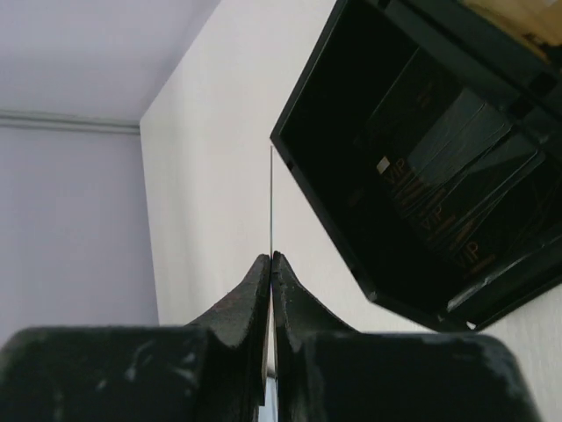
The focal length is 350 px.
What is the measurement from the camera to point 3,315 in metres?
0.730

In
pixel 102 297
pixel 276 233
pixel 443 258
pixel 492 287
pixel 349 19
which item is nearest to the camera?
pixel 492 287

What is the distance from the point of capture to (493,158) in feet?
0.625

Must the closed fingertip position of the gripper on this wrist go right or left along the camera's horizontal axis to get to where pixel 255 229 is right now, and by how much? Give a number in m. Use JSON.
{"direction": "left", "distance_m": 0.029}

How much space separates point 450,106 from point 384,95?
0.049m

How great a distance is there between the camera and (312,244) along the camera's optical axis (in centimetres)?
34.7

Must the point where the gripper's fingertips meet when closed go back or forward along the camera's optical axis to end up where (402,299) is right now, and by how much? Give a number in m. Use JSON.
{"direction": "forward", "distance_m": 0.040}

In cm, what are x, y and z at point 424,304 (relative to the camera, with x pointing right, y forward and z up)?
(8.1, 19.3, -5.1)

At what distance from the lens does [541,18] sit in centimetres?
16.7

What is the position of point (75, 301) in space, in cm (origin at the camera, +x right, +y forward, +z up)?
(-48.5, 80.7, -20.8)

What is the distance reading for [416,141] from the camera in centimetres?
22.9

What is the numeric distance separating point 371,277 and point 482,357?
16.2 cm

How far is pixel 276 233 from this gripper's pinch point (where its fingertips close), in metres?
0.249

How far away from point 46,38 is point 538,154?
68.1 cm

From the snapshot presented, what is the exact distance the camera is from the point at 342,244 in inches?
8.00

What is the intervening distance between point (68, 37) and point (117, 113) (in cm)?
30.6

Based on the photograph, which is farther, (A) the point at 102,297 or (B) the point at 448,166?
(A) the point at 102,297

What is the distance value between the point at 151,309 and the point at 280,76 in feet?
2.429

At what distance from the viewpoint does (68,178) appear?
2.737 feet

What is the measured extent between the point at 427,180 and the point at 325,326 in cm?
17.9

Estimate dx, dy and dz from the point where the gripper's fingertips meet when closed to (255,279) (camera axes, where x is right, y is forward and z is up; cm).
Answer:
(-0.4, -3.9, -0.1)

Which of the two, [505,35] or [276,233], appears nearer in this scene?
[505,35]

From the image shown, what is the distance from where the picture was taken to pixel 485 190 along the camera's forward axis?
19.6cm

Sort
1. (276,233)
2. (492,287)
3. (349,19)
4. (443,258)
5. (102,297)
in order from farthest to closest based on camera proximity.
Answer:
(102,297) → (276,233) → (443,258) → (349,19) → (492,287)

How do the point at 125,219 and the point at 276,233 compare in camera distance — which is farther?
the point at 125,219

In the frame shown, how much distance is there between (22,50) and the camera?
57.2 centimetres

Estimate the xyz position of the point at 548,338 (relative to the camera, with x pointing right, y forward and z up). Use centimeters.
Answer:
(14.6, 18.6, -6.8)
